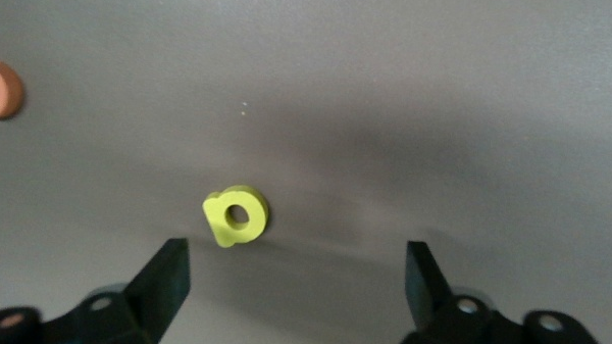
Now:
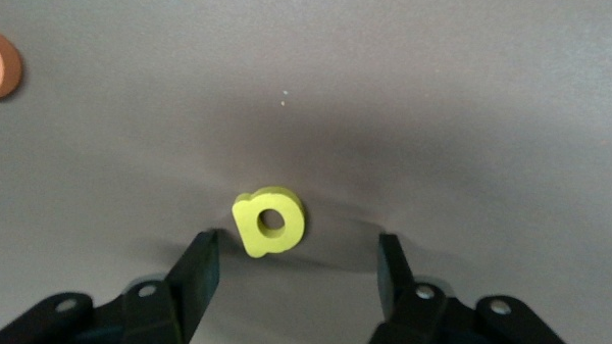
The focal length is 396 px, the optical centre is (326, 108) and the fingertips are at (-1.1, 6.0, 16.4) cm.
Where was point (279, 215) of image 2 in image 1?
[244, 210]
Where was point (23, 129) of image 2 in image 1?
[24, 143]
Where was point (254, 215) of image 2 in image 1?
[222, 211]
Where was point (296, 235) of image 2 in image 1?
[259, 227]
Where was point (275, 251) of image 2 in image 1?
[242, 241]
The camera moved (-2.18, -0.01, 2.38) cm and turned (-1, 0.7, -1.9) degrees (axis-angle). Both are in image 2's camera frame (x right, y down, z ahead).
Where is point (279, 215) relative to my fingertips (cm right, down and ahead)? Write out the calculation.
In image 1: (244, 210)
Lens distortion: small
With the camera's turn undone = (244, 210) rotated by (1, -0.7, 1.9) degrees = (236, 200)
Parallax in x = 236 − 279 = -43 px
Pixels from centre = 236 − 326 = -90 px
Depth = (focal length × move right − pixels from centre × move ahead) / parallax = (396 × (-2.18) − (-90) × 2.38) / (-43) = (-863.28 − (-214.2)) / (-43) = -649.08 / (-43) = 15.1 cm
Right of the camera = (x − centre x) × depth / focal length = (279 − 326) × 15.1 / 396 = -1.8 cm
Down from the camera = (y − centre y) × depth / focal length = (215 − 108) × 15.1 / 396 = 4.1 cm
Offset = (right, down, depth) − fingertips = (-1.8, 4.1, 15.1) − (-1.1, 6.0, 16.4) = (-0.7, -1.9, -1.3) cm
Would closing now pinch that exact spot? no
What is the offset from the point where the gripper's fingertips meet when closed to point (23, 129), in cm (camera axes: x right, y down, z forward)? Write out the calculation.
In image 1: (24, 143)
Lens distortion: small
With the camera's turn undone = (24, 143) rotated by (1, -0.7, 1.9) degrees = (16, 126)
Parallax in x = 16 − 23 = -7 px, too small to triangulate
Estimated depth ≈ 14.8 cm
Right of the camera ≈ -11.5 cm
Down from the camera ≈ 0.8 cm
Offset = (right, down, depth) − fingertips = (-11.5, 0.8, 14.8) − (-1.1, 6.0, 16.4) = (-10.4, -5.2, -1.6) cm
Would closing now pinch that exact spot? no
